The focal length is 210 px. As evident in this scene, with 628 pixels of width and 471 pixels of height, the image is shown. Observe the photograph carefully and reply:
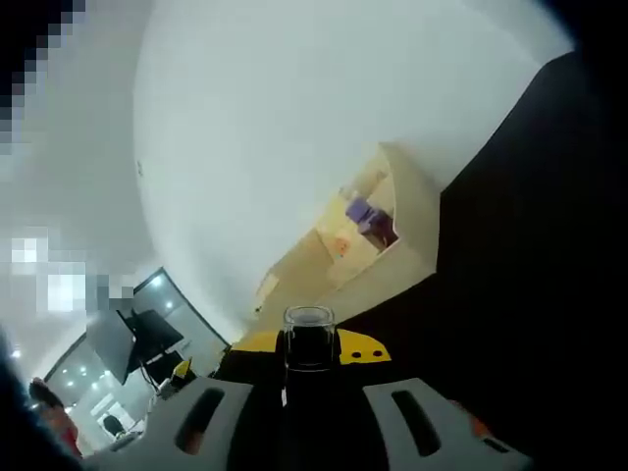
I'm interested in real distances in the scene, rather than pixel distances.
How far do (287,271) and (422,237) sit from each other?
0.23m

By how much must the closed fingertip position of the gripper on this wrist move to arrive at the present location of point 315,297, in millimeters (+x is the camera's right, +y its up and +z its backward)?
(-5, -54, -220)

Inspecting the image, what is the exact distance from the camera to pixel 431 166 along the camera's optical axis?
0.31 metres

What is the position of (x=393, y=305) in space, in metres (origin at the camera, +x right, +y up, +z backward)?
(0.090, -0.078, -0.206)

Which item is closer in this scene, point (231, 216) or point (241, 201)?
point (241, 201)

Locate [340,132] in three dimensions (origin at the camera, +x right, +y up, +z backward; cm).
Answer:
(5.7, 20.0, -37.0)

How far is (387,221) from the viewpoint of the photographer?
0.717ft

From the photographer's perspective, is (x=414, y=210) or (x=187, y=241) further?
(x=187, y=241)

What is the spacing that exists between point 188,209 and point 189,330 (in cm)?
193.8

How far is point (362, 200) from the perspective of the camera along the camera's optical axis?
229mm

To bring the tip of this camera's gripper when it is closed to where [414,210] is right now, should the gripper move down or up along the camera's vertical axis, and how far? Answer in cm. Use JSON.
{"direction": "up", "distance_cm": 8.4}

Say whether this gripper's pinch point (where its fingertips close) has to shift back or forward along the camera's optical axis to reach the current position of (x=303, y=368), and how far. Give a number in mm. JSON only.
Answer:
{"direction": "back", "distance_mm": 42}

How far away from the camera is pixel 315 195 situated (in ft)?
1.56

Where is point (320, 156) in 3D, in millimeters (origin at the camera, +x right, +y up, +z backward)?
(18, 166, -419)

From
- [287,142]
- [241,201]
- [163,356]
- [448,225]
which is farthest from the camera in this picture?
[163,356]

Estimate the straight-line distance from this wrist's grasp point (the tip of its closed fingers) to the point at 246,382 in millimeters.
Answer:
79

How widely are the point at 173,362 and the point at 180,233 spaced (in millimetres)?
840

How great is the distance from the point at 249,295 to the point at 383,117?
0.97m

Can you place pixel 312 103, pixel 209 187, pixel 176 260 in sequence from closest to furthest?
1. pixel 312 103
2. pixel 209 187
3. pixel 176 260

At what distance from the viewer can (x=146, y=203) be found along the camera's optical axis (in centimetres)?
139.3

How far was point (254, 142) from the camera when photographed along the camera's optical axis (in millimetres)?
489

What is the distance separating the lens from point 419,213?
228 mm

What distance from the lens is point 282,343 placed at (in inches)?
3.64

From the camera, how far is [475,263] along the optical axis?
0.410 ft

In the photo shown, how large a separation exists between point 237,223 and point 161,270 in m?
2.36

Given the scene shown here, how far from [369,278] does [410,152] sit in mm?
247

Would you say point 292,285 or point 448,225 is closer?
point 448,225
